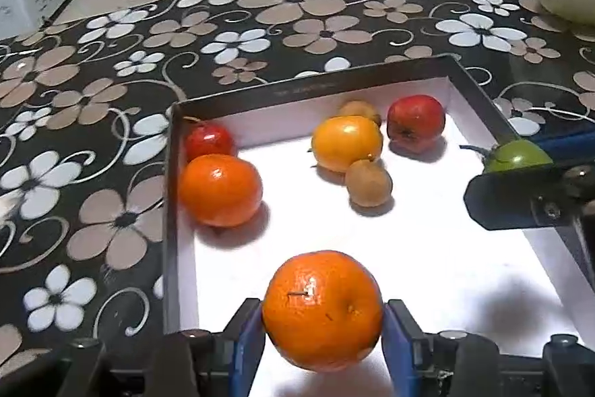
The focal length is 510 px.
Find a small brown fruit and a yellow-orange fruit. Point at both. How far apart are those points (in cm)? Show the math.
Small brown fruit: at (368, 184), depth ≈ 25.4 cm
Yellow-orange fruit: at (348, 142), depth ≈ 26.6 cm
Difference across the image ≈ 2.4 cm
Depth difference = 26.6 - 25.4 = 1.2 cm
Distance = sqrt(difference across the image^2 + depth difference^2) = sqrt(2.4^2 + 1.2^2) = 2.7 cm
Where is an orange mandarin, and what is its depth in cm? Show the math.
Pixel: (323, 311)
Edge pixels: (263, 322), (383, 300)
Apparent size = sqrt((383 - 263)^2 + (322 - 300)^2) = 122 px
True size ≈ 3.5 cm
Depth = focal length * true size / apparent size = 510 * 3.5 / 122 = 14.6 cm
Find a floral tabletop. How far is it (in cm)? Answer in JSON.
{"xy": [56, 108], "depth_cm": 37.1}
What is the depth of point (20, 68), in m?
0.435
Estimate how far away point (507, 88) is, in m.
0.339
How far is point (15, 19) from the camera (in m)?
1.460
